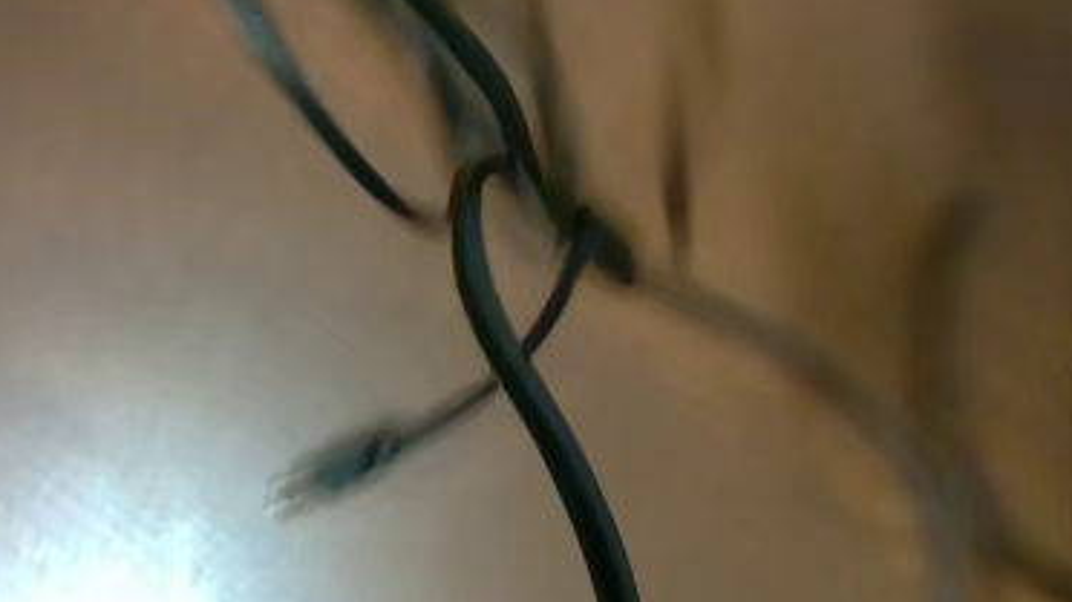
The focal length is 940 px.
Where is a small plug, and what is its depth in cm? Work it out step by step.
Position in the image: (321, 479)
Opposite edges: (269, 505), (403, 431)
Span in the image = √((403 − 269)² + (505 − 431)²) = 153 px
Physical span ≈ 4.3 cm
Distance = focal length × physical span ÷ span in the image = 940 × 4.3 ÷ 153 = 26.4 cm
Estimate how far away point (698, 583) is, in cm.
28.7
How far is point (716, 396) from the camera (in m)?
0.284
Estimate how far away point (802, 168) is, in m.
0.282
